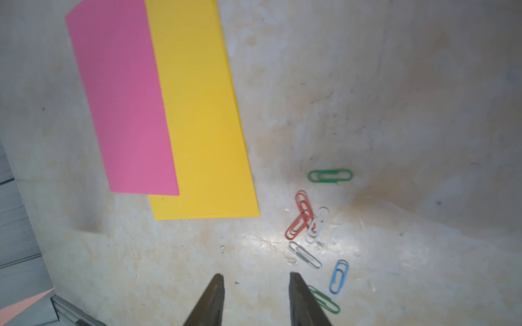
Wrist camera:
1. depth of the green paperclip near (319,172)
Use cm. Digits only.
12.4
2. Robot, is the magenta sheet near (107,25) under 60 cm from your finger tips? True or false?
true
3. Is the green paperclip near (319,172) to the gripper's left or to its right?
right
4. What forward distance along the gripper's axis separates the fingertips from the blue paperclip near (341,262) (cm)? Digits only.
2.9
5. Please report the up or down distance, in the wrist camera image, between the gripper's pointing line and the green paperclip near (319,172). Use cm. Digits only. Count down as positive.
-3.3
6. left or right of the jaws: the blue paperclip near (341,262)
right
